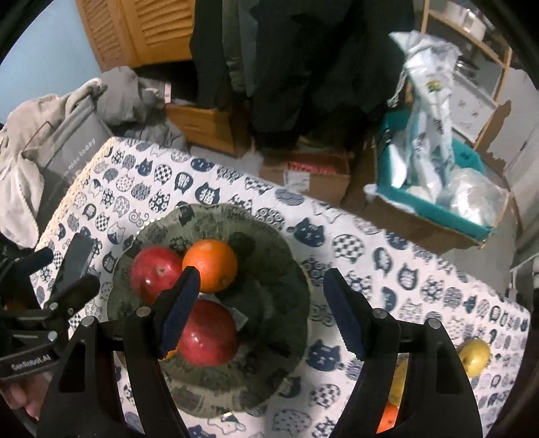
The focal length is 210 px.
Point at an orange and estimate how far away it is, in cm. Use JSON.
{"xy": [210, 266], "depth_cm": 20.2}
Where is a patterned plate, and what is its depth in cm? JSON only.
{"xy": [269, 367], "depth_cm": 18.6}
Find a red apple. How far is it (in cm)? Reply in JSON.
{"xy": [156, 273], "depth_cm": 20.0}
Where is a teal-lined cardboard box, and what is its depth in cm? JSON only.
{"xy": [434, 215], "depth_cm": 30.0}
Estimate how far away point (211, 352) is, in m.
0.160
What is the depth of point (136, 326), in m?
0.061
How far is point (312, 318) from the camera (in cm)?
20.4
